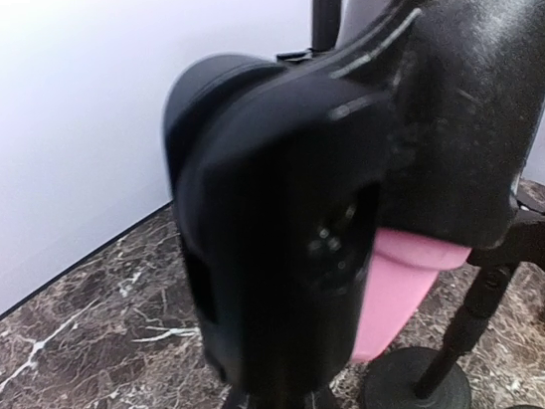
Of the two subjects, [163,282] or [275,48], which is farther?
[275,48]

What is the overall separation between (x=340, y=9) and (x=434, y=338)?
0.38m

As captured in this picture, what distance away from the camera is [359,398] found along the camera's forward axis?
274 mm

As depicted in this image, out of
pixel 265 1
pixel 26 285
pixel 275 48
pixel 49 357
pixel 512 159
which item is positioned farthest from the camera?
pixel 275 48

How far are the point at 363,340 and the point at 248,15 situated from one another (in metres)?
0.61

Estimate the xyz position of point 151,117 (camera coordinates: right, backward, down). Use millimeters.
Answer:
(-183, -485, -131)

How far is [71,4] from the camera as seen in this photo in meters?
0.32

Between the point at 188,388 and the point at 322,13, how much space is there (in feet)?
1.37

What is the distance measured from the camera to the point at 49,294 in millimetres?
388

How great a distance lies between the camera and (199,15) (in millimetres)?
476

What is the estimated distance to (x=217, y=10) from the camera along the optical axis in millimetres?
497

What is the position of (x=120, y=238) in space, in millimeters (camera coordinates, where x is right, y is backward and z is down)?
(-228, -477, 51)

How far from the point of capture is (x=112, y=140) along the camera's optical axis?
448 mm

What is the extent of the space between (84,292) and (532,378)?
21.40 inches

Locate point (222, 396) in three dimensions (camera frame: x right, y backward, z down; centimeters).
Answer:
(-4.7, -28.6, 18.2)

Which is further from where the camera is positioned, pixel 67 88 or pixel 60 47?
pixel 67 88

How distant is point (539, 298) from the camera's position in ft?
1.09

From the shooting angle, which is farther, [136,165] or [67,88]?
[136,165]

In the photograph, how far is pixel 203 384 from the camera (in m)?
0.30

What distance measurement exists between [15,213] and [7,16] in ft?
0.82

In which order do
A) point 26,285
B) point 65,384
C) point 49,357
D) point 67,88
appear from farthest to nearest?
point 26,285 → point 67,88 → point 49,357 → point 65,384

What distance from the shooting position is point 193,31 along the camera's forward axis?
1.575 ft

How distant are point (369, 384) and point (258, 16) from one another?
0.60 m
